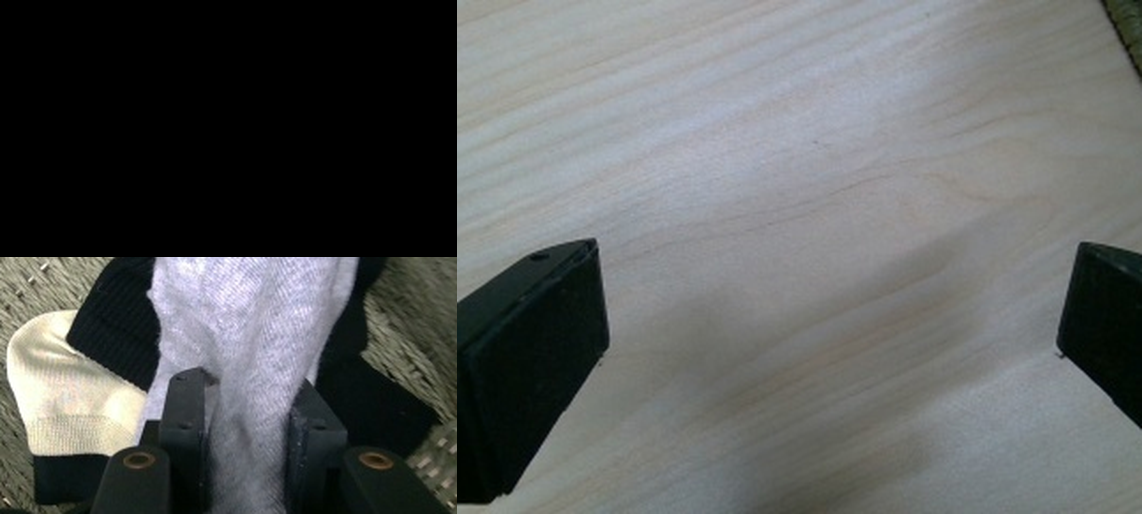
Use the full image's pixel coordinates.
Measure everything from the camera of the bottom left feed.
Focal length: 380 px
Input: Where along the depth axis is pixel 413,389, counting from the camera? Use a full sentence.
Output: In camera coordinates, pixel 413,389 has a depth of 187 mm.
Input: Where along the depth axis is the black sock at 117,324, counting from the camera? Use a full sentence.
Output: In camera coordinates, the black sock at 117,324 has a depth of 166 mm.
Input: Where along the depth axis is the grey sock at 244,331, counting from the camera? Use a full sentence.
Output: In camera coordinates, the grey sock at 244,331 has a depth of 91 mm.
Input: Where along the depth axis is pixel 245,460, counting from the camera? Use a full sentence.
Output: In camera coordinates, pixel 245,460 has a depth of 88 mm.
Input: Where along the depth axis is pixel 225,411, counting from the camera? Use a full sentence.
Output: In camera coordinates, pixel 225,411 has a depth of 92 mm.
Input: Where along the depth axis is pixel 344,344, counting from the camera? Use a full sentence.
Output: In camera coordinates, pixel 344,344 has a depth of 163 mm.
